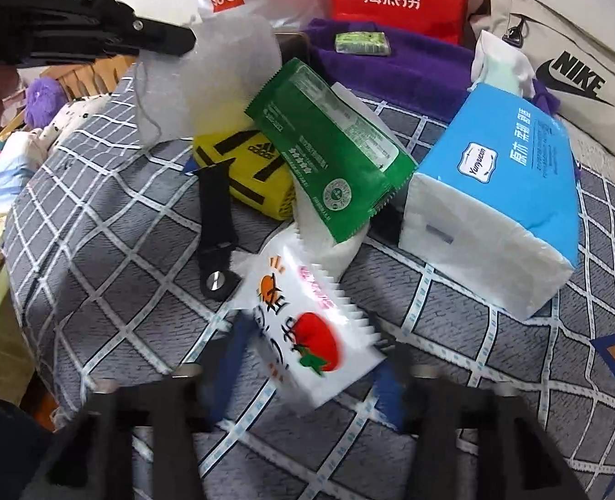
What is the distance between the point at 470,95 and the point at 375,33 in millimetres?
270

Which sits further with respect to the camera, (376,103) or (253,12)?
(253,12)

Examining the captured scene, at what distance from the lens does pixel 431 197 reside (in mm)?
112

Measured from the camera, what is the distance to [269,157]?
0.591 ft

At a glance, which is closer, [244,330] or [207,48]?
[244,330]

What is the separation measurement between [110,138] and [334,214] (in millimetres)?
312

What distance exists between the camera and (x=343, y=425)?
0.103 meters

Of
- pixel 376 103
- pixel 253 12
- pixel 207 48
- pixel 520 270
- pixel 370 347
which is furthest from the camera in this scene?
pixel 253 12

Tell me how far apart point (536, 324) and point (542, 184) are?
0.242 ft

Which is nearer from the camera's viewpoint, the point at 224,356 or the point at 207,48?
the point at 224,356

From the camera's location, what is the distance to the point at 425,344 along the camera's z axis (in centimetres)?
11.9

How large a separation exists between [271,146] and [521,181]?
6.22 inches

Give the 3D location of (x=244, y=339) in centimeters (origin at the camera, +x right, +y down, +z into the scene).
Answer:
(-2.3, 3.2, 9.6)

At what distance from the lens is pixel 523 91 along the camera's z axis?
217mm

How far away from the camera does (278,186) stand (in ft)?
0.522

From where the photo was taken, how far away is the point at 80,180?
8.63 inches

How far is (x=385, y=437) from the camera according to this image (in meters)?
0.096

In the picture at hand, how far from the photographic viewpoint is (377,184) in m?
0.124

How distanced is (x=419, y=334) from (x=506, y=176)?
8.4cm

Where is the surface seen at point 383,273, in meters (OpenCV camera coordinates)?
(0.038, 0.012, 0.139)

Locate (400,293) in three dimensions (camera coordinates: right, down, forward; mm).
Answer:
(46, 21, 132)

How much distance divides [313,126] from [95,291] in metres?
0.173

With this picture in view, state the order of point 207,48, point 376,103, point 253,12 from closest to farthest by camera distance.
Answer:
1. point 207,48
2. point 376,103
3. point 253,12
